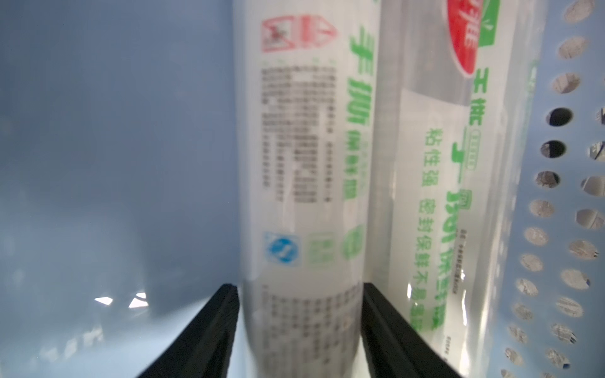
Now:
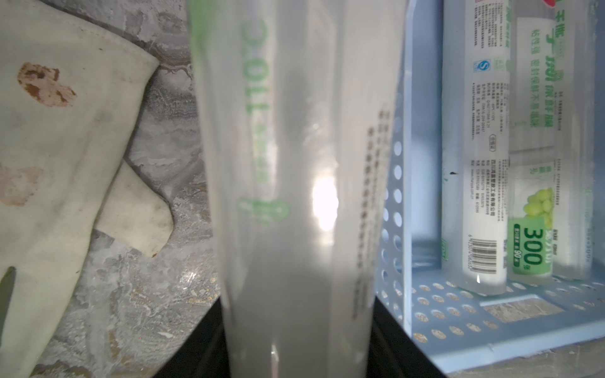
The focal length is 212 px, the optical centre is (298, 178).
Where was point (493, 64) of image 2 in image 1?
[308, 248]
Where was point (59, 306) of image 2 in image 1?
out of view
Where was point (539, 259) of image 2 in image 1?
out of view
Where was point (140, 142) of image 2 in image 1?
out of view
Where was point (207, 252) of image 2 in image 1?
out of view
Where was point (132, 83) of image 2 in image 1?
out of view
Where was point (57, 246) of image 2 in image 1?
out of view
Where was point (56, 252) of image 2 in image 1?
out of view
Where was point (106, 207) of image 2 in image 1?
out of view
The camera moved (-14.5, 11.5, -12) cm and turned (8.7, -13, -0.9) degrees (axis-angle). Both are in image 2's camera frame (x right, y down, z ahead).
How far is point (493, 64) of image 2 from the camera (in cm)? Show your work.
Match in image 1: (308, 248)
Lens distortion: small, but non-square pixels can throw off triangulation
Estimated depth ≈ 17.4 cm
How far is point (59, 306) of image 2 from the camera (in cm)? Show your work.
Match in image 1: out of view, so can't triangulate
Estimated depth ≈ 15.7 cm
